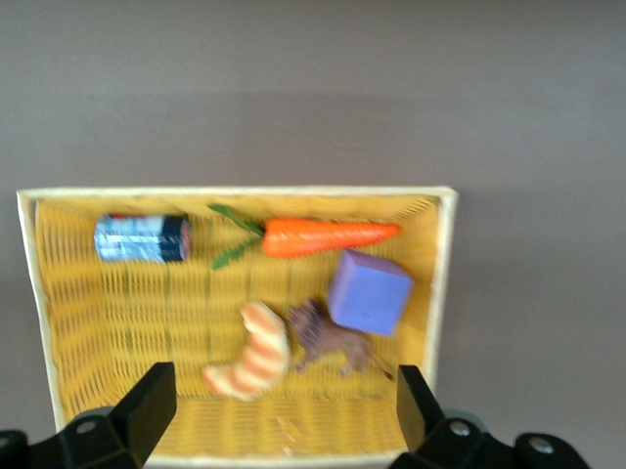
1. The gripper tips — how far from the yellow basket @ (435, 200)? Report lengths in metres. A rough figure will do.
0.25 m
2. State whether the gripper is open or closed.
The gripper is open.
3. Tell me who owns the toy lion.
Can't tell from the photo.
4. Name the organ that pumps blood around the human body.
The heart
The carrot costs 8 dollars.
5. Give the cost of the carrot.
8 dollars
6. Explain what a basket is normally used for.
It is normally used for holding or carrying things.
